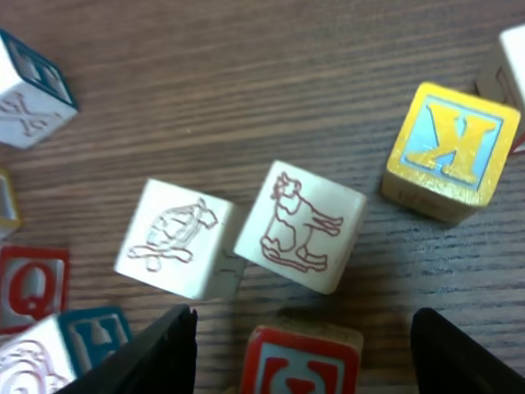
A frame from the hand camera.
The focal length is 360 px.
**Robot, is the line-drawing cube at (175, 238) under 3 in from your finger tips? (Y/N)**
Y

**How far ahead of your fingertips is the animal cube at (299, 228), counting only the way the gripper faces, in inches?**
0.6 in

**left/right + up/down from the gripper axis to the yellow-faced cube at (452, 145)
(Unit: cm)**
3.8 cm right, 4.3 cm up

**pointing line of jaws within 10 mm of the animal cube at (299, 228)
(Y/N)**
N

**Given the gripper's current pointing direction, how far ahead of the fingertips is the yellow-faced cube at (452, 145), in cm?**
2.4 cm

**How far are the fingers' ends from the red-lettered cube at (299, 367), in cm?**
1.1 cm

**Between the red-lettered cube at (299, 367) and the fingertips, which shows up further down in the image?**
the red-lettered cube at (299, 367)

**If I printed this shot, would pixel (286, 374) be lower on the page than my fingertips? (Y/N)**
Y

